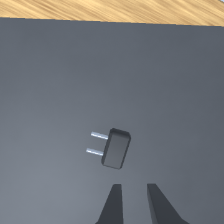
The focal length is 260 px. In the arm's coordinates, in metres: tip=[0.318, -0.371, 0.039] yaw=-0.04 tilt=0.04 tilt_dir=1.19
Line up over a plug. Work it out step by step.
Plug: pixel (113, 148)
Going straight down, the gripper lands at: (123, 123)
Gap right in the picture: about -0.011 m
Gap up in the picture: about -0.021 m
Picture right, in the arm's axes = (cos(yaw), sin(yaw)) = (cos(-0.04), sin(-0.04)) = (0.999, -0.040)
Picture up, in the arm's axes = (-sin(yaw), cos(yaw)) = (0.040, 0.999)
Move = gap right * picture right + gap up * picture up = -0.011 * (0.999, -0.040) + (-0.021) * (0.040, 0.999) = (-0.012, -0.021) m
New position = tip + move = (0.318, -0.371) + (-0.012, -0.021) = (0.306, -0.392) m
Length of the move = sqrt((-0.012)^2 + (-0.021)^2) = 0.024 m
Lined up before the move (within 0.02 m)? 0.024 >= 0.02, so no
